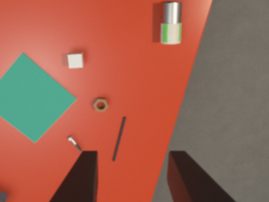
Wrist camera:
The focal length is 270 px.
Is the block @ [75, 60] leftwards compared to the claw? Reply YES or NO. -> YES.
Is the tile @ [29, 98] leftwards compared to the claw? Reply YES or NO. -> YES.
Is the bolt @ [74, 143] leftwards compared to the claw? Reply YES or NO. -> YES.
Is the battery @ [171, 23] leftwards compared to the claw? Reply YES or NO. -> NO.
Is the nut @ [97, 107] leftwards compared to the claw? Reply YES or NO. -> YES.
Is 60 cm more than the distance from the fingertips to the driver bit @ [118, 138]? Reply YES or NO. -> YES.
